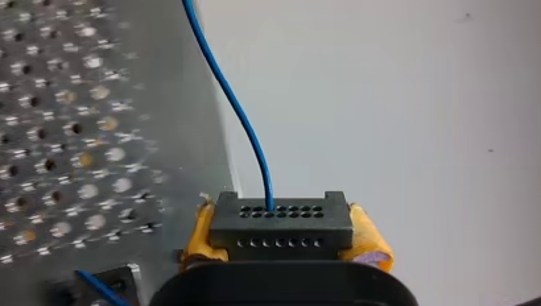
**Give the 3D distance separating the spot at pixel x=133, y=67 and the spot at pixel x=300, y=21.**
5.2 inches

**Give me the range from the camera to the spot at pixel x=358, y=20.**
Roughly 13.0 inches.

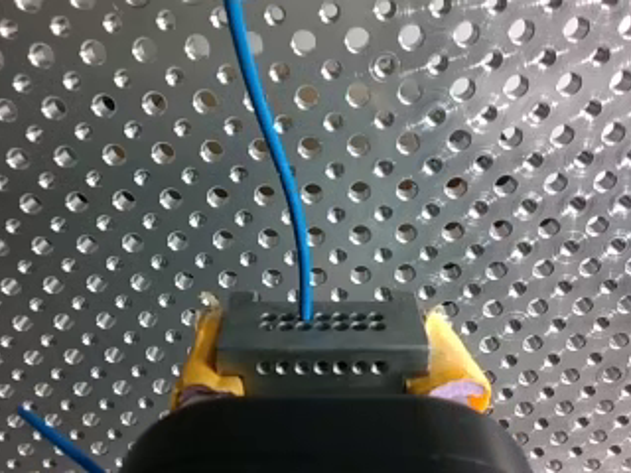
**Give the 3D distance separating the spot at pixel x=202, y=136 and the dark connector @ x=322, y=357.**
5.6 inches

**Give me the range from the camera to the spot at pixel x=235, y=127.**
Roughly 9.5 inches.

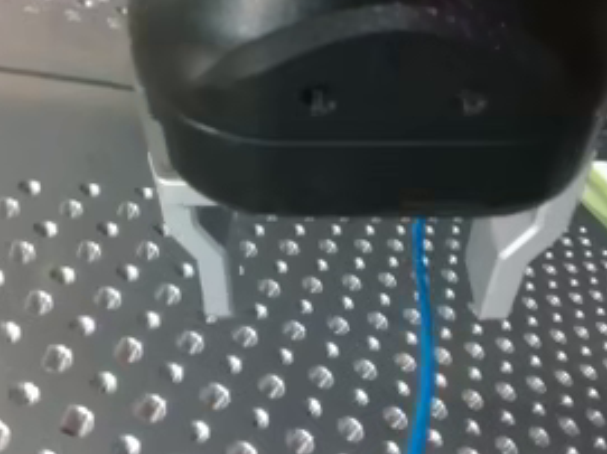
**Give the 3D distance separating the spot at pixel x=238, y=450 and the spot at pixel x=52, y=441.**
1.9 inches

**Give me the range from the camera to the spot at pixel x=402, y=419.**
Roughly 8.8 inches.

